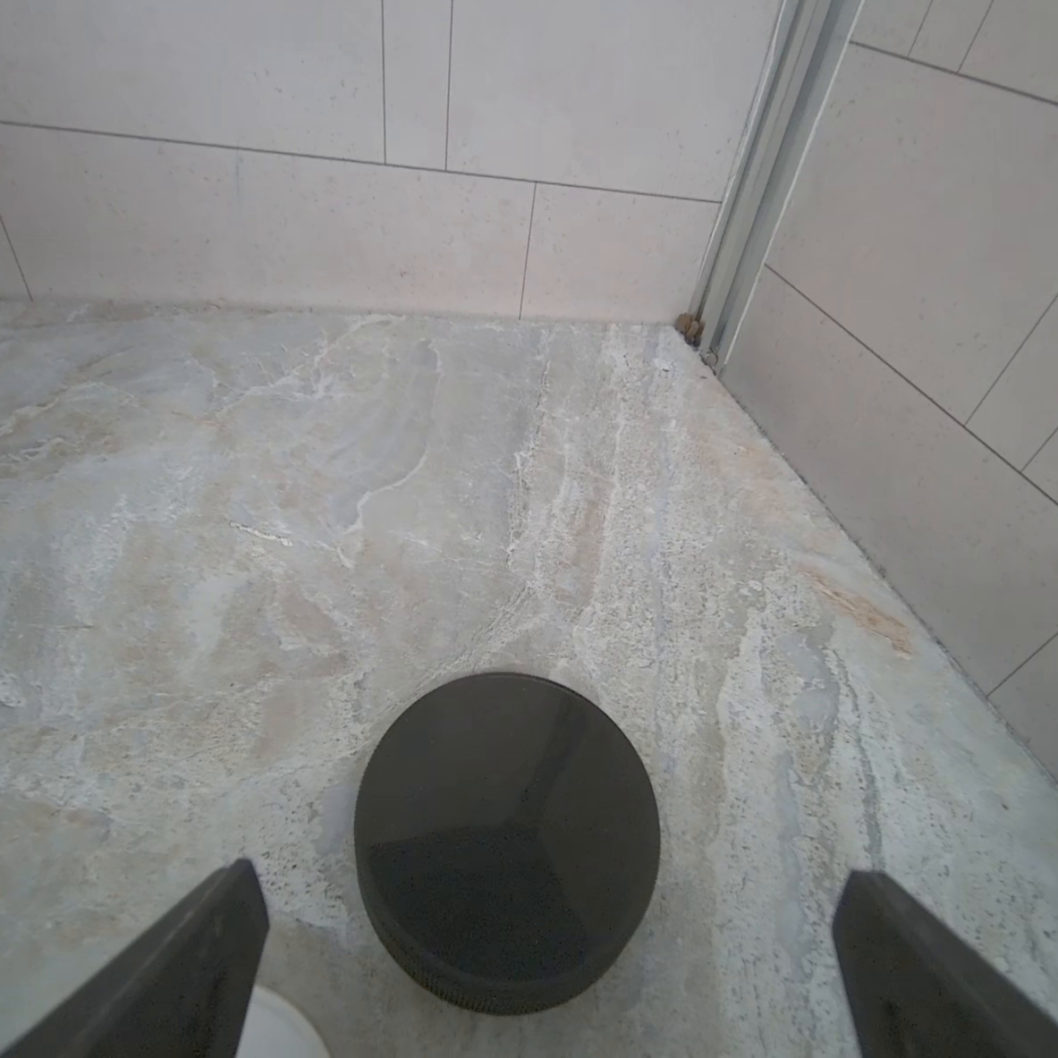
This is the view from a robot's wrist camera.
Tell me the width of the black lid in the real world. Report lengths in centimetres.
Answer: 8.4 cm.
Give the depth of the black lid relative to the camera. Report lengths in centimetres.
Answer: 16.8 cm.
